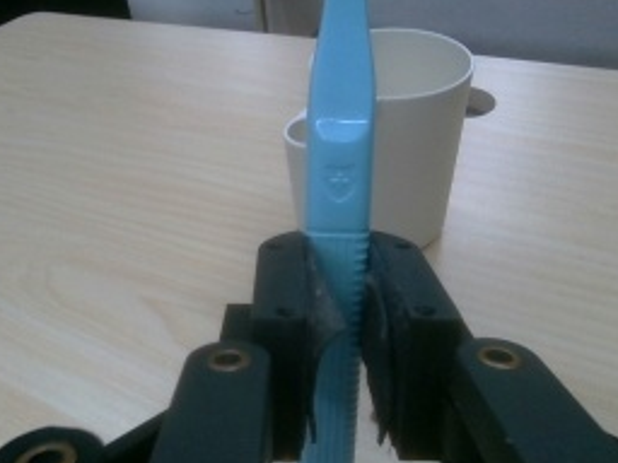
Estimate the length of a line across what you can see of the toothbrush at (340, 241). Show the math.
True size ≈ 1.0 cm
Edges: (309, 240), (367, 242)
Apparent size = √((367 − 309)² + (242 − 240)²) = 58 px
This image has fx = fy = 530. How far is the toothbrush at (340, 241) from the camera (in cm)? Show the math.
Distance = focal length × true size / apparent size = 530 × 1.0 / 58 = 9.1 cm
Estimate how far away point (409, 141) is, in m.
0.227
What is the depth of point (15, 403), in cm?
24.2
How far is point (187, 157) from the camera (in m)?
0.378
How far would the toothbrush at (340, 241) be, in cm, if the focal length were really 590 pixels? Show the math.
Distance = focal length × true size / apparent size = 590 × 1.0 / 58 = 10.2 cm
